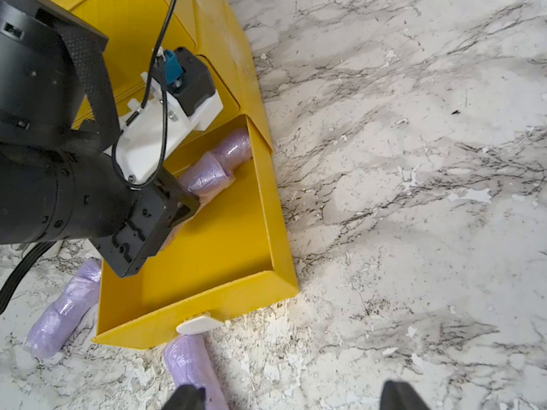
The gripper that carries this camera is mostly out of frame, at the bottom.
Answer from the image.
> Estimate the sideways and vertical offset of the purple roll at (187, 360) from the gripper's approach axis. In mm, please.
Move the gripper 85 mm to the left and 174 mm down.
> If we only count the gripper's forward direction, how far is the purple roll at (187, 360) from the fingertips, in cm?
16.5 cm more.
